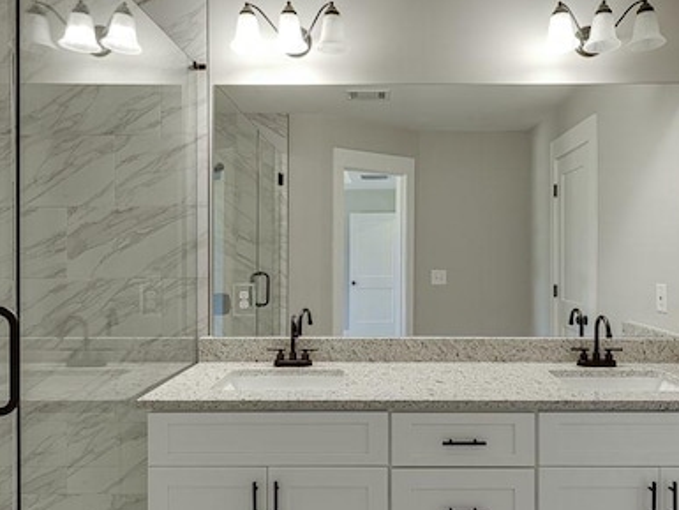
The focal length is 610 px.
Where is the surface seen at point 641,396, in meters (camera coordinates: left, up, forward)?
(-0.91, -0.43, 1.82)

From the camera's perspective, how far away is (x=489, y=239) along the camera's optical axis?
2.45m

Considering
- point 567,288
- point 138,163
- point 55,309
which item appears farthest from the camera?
point 567,288

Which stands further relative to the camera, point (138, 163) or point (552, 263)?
point (552, 263)

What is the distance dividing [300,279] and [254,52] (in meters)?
0.91

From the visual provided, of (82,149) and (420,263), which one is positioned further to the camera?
(420,263)

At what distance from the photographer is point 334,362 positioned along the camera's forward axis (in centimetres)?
241

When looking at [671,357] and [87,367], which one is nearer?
[87,367]

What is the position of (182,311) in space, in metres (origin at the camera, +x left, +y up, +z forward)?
(0.59, -0.21, 2.32)

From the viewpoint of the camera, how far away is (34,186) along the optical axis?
5.38 feet

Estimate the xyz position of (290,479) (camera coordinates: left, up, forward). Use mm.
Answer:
(147, -670, 1817)

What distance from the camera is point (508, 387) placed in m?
1.95

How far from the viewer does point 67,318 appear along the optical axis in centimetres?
176

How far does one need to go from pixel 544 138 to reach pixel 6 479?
7.16ft

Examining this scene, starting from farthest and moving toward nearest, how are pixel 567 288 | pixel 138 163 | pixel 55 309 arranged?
pixel 567 288 > pixel 138 163 > pixel 55 309

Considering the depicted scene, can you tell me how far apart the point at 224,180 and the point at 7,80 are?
91cm

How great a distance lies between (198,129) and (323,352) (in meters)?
1.01

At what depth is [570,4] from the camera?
93.7 inches

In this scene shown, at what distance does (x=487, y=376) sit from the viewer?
2.13 m

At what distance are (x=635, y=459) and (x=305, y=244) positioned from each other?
4.50ft

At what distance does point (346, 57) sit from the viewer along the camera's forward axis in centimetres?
242

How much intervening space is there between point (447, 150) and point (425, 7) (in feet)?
1.84

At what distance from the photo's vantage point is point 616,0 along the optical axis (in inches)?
93.5
